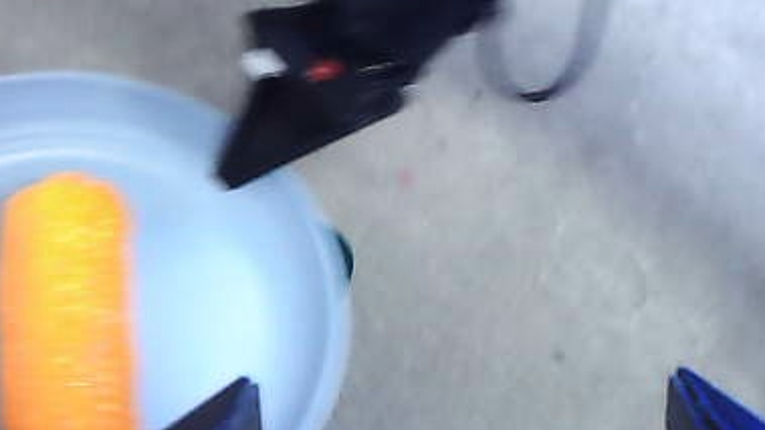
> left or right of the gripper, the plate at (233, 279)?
left
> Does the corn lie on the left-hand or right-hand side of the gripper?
left
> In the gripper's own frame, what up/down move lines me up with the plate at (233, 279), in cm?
down 10.1 centimetres
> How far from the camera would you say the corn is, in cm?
about 31.4 centimetres
